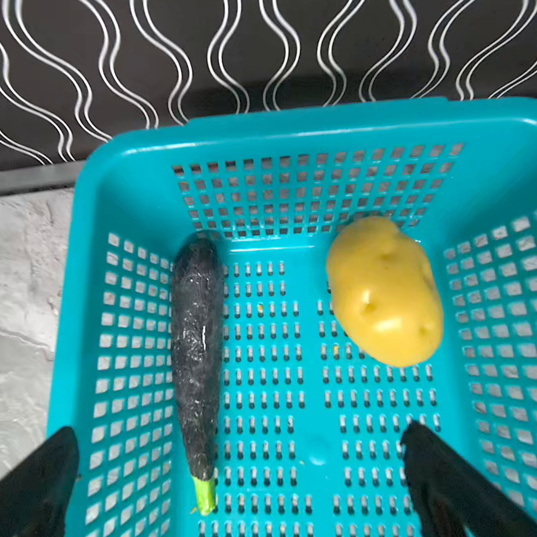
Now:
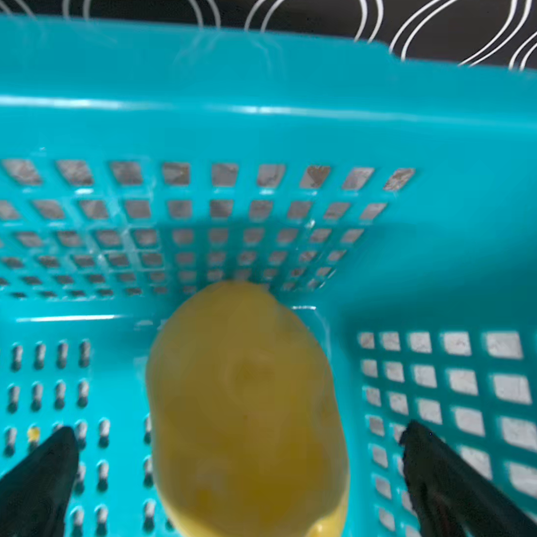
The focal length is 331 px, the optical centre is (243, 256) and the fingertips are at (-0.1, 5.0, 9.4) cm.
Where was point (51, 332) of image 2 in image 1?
[264, 257]
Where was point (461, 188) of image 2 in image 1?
[488, 149]
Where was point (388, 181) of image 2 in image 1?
[451, 150]
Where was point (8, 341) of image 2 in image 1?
[243, 261]
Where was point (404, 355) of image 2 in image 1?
[472, 252]
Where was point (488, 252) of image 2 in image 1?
[508, 180]
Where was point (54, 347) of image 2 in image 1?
[265, 265]
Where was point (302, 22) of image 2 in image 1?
[396, 75]
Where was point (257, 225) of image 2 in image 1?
[386, 180]
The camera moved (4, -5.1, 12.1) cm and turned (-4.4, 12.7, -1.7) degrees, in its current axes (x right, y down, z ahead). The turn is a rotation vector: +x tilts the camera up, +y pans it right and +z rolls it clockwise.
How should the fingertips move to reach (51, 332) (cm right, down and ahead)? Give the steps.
Match in image 1: (264, 257)
Lens distortion: small
With the camera's turn undone = (264, 257) rotated by (4.4, -12.7, 1.7) degrees = (190, 231)
Parallax in x = 190 - 51 = 139 px
Pixels from centre = 190 - 243 = -53 px
Depth = (focal length * move right - pixels from centre * move ahead) / parallax = (331 * 4 - (-53) * 12.1) / 139 = (1324 - (-641.3)) / 139 = 1965.3 / 139 = 14.1 cm
Right of the camera ≈ -8.1 cm
Down from the camera ≈ 3.0 cm
From the fingertips = (right, down, depth) - fingertips = (-8.1, 3.0, 14.1) - (-0.1, 5.0, 9.4) = (-8.0, -2.0, 4.7) cm
If I closed now, would that point be between the fingertips? no
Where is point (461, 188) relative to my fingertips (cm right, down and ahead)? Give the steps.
Match in image 1: (488, 149)
Lens distortion: small
With the camera's turn undone = (488, 149) rotated by (4.4, -12.7, 1.7) degrees = (396, 141)
Parallax in x = 396 - 461 = -65 px
Pixels from centre = 396 - 243 = 153 px
Depth = (focal length * move right - pixels from centre * move ahead) / parallax = (331 * 4 - 153 * 12.1) / (-65) = (1324 - 1851.3) / (-65) = -527.3 / (-65) = 8.1 cm
Right of the camera = (x - centre x) * depth / focal length = (461 - 243) * 8.1 / 331 = 5.3 cm
Down from the camera = (y - centre y) * depth / focal length = (188 - 256) * 8.1 / 331 = -1.7 cm
From the fingertips = (right, down, depth) - fingertips = (5.3, -1.7, 8.1) - (-0.1, 5.0, 9.4) = (5.4, -6.7, -1.3) cm
If I closed now, would that point be between the fingertips? no
